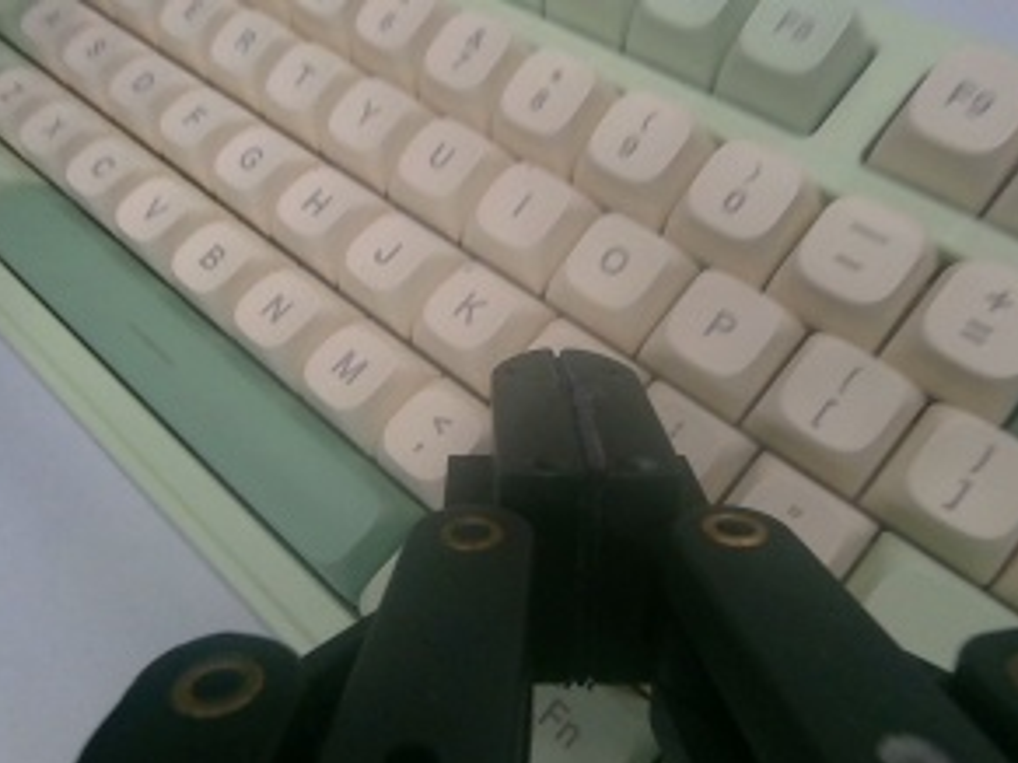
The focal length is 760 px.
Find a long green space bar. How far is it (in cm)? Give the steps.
Position in the image: (316, 488)
Opposite edges: (157, 412), (225, 337)
Span in pixels = √((225 − 157)² + (412 − 337)²) = 101 px
Real span ≈ 1.7 cm
Depth = focal length × real span / span in pixels = 760 × 1.7 / 101 = 12.8 cm
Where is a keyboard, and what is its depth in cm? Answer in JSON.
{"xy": [274, 204], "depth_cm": 13.7}
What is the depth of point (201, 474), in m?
0.125
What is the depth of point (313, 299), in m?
0.128
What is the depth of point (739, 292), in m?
0.110
